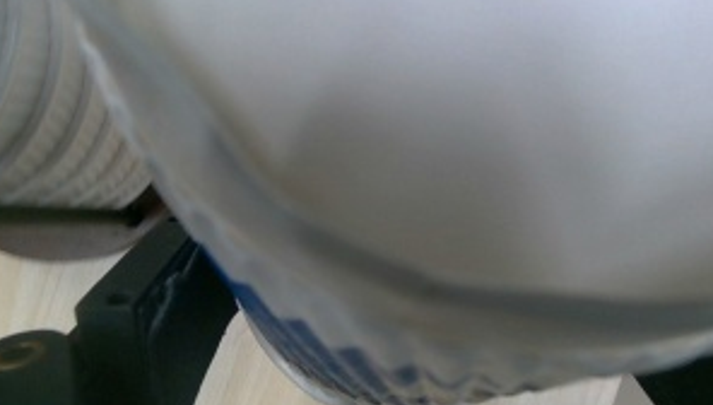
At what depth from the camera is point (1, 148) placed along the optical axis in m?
0.105

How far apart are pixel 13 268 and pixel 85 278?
2.8 cm

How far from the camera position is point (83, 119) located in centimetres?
11.6

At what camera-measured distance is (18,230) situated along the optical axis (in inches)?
7.43

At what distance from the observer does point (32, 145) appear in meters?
0.114

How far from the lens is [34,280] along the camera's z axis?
0.200 metres

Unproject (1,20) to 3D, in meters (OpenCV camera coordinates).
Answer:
(-0.064, -0.033, 0.094)

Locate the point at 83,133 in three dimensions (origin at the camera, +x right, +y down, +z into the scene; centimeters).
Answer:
(-6.4, -1.6, 12.1)

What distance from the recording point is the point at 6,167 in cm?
11.0

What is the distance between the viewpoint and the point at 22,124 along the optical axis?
0.353 ft

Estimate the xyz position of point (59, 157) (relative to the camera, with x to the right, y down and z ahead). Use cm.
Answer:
(-7.1, -1.1, 12.4)

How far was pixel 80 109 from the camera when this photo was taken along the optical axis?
11.3 centimetres

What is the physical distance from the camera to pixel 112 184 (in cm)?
16.2
